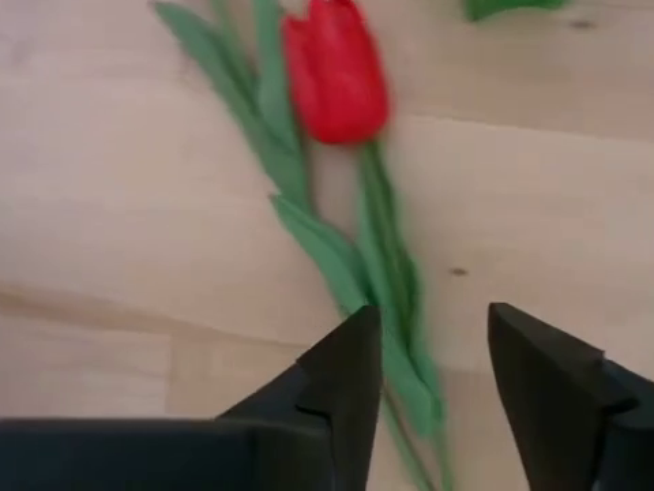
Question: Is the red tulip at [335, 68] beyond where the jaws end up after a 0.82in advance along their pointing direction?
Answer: Yes.

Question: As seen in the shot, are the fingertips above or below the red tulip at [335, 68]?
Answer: The fingertips appear below the red tulip at [335, 68] in the shot.

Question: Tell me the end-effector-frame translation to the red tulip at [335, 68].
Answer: It's 2.7cm to the left, 6.1cm up and 4.9cm forward in the gripper's frame.

